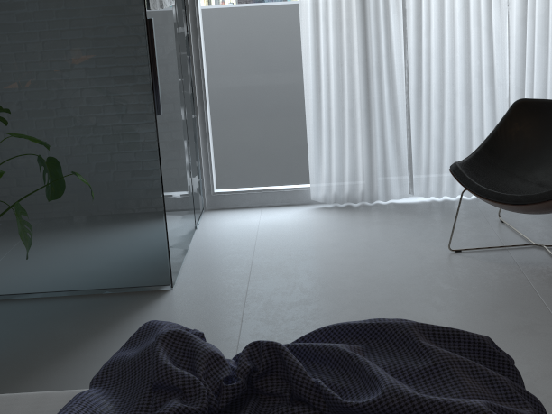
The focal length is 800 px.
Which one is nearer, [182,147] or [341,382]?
[341,382]

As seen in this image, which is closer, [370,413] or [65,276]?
[370,413]

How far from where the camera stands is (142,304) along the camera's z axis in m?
3.73

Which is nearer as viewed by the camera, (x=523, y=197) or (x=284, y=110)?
(x=523, y=197)

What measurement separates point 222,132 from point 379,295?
1.75 metres

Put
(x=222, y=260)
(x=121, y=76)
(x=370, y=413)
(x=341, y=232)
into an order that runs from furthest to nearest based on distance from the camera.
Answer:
(x=341, y=232)
(x=222, y=260)
(x=121, y=76)
(x=370, y=413)

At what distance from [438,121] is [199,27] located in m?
1.53

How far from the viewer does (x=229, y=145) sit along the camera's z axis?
4934mm

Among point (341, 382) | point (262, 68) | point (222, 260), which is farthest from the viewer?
point (262, 68)

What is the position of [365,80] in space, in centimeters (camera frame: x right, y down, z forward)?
(53, -74, 462)

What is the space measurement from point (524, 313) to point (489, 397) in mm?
1701

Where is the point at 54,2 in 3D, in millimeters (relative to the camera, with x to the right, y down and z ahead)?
(-970, -897, 3476)

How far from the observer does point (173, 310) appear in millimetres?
3633

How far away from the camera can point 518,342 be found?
3101 millimetres

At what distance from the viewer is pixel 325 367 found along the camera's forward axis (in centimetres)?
186

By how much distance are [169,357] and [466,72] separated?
128 inches

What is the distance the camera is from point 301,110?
4853 mm

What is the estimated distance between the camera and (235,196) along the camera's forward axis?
497cm

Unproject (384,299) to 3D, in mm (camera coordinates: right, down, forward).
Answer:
(483, 404, 3572)

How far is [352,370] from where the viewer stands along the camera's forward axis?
1788mm

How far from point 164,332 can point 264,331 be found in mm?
1494

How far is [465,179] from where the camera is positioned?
381 cm

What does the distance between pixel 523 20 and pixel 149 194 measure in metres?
2.38
